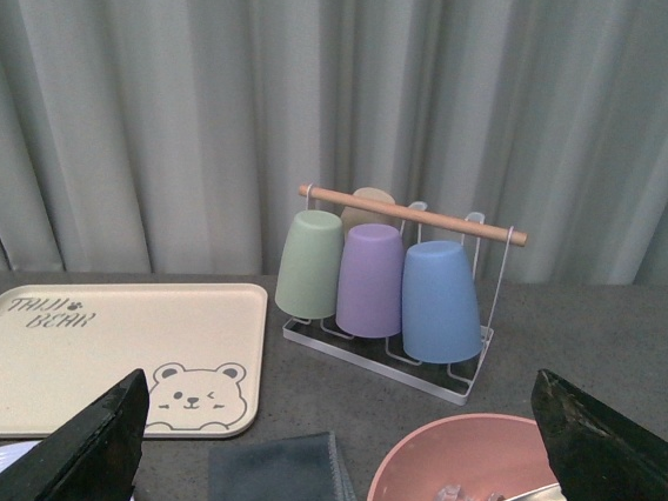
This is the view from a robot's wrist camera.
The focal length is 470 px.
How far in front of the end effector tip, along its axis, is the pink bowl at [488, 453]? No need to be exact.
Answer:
17 centimeters
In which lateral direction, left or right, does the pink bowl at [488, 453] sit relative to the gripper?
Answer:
Right
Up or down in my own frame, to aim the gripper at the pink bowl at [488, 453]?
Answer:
Down
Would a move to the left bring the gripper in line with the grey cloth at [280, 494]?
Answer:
Yes
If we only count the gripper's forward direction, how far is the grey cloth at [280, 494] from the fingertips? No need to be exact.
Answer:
17 centimeters
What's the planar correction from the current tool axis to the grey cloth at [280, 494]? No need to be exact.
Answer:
Left 2 centimeters, down 29 centimeters
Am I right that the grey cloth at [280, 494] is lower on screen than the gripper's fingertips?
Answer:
Yes
